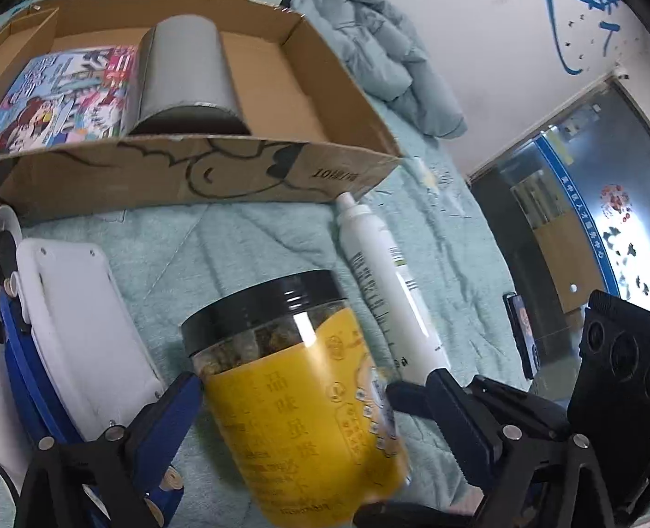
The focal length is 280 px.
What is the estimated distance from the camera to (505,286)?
1.609 feet

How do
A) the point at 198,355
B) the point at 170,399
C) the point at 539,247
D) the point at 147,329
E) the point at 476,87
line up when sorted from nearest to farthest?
1. the point at 170,399
2. the point at 198,355
3. the point at 147,329
4. the point at 476,87
5. the point at 539,247

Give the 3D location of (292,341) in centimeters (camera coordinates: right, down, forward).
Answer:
(-1.2, 2.8, 10.2)

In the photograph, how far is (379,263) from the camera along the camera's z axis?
0.751 ft

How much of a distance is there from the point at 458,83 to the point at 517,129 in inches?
37.44

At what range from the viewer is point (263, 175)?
0.193m

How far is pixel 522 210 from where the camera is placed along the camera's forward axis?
196.9cm

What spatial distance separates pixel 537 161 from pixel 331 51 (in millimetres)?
2415

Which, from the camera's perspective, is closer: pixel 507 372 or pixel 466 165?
pixel 507 372

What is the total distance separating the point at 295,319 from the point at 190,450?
106mm

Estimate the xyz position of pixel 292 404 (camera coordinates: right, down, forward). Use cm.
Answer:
(-1.2, 5.1, 9.5)

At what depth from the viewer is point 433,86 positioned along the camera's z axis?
47.5 centimetres

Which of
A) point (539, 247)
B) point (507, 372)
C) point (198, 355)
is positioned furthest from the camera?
point (539, 247)

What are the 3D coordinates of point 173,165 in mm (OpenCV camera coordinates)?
(-89, -61, 145)

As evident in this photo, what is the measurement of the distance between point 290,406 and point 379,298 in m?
0.146

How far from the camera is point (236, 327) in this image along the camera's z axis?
0.102 metres

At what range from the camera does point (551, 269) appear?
1.765 metres

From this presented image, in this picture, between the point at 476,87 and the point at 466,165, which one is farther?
the point at 466,165

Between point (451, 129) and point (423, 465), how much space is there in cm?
61.0

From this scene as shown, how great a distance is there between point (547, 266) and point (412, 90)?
211.9cm

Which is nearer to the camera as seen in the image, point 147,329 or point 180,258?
point 147,329

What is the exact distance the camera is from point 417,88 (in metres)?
0.495

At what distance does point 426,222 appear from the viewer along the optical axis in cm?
37.0
